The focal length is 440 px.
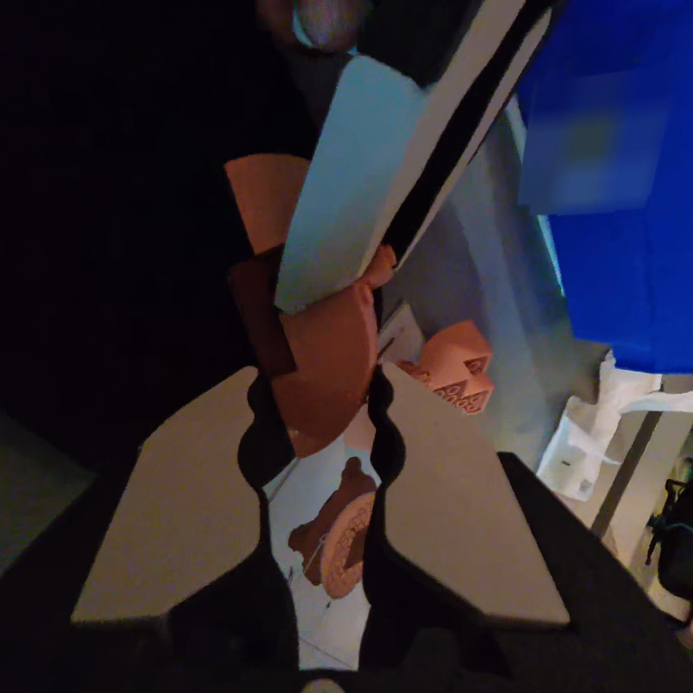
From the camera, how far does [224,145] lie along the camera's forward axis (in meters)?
0.134

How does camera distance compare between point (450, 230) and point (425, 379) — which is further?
point (450, 230)

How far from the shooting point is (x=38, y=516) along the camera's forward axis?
0.120 metres

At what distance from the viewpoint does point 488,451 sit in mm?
92

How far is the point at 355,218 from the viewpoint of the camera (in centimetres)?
9.6

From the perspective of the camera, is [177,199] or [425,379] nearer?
[177,199]

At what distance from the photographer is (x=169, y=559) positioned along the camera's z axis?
2.55 inches

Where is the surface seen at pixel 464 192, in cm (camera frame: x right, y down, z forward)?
(5.9, -7.5, 23.7)

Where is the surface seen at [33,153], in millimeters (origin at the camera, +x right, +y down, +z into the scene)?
(-72, -43, 104)

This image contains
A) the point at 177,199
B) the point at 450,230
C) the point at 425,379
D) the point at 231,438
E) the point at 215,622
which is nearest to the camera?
the point at 215,622

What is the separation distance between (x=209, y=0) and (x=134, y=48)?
0.027 m

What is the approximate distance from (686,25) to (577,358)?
222mm

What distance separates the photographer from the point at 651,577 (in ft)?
11.023

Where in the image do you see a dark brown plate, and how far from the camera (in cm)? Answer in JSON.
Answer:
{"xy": [258, 318], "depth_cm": 12.3}

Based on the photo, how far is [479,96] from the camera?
0.415ft

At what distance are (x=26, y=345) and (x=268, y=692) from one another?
100 mm

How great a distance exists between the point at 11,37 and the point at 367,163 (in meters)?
0.082

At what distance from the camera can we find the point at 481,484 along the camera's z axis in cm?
8.2
